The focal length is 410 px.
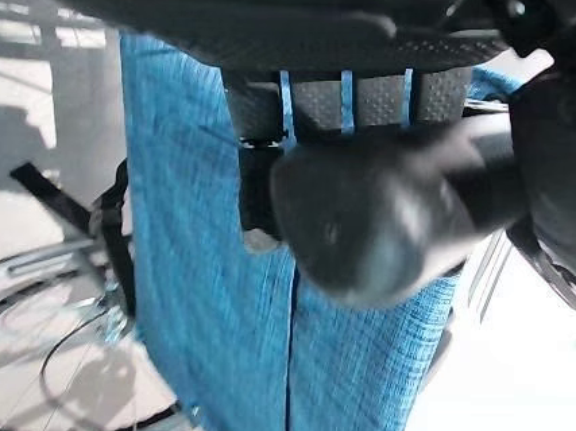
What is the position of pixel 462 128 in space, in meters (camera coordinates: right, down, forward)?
(0.044, -0.022, 0.097)

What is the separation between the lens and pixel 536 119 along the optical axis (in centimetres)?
7.3

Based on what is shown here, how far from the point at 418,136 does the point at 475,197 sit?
19 mm

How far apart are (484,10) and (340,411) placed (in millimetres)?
236

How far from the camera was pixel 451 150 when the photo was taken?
3.47 inches

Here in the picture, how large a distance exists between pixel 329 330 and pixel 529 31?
202 millimetres

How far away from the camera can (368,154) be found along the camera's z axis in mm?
85

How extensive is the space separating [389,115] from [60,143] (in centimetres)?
82.0

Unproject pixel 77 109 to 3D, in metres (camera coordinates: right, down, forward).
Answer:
(-0.366, -0.191, 0.801)

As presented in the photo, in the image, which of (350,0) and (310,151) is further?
(310,151)

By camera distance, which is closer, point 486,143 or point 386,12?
point 386,12

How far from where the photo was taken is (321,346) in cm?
24.5

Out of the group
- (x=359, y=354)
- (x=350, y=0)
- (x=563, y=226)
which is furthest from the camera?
(x=359, y=354)

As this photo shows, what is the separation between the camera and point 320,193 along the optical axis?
91mm

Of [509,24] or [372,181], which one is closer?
[509,24]

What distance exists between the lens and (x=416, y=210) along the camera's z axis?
0.271 feet

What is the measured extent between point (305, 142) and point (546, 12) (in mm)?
61

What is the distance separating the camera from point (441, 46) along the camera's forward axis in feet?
0.226

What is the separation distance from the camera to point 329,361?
24.1 centimetres

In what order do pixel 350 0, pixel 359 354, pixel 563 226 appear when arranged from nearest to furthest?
pixel 350 0
pixel 563 226
pixel 359 354

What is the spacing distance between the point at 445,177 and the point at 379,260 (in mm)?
23

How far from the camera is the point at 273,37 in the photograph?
0.064 m

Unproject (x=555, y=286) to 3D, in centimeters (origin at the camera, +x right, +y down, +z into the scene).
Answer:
(6.8, 1.8, 9.5)
